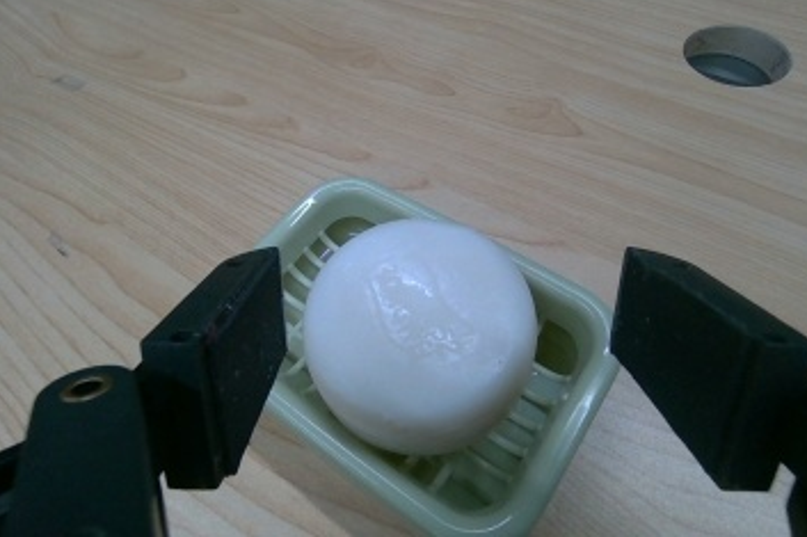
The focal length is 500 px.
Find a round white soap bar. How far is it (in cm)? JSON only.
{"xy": [421, 321], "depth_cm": 13.1}
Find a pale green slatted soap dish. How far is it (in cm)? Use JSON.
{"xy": [472, 492], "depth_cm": 13.3}
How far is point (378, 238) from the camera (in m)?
0.14
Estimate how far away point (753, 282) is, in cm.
18.5
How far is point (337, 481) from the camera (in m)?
0.16
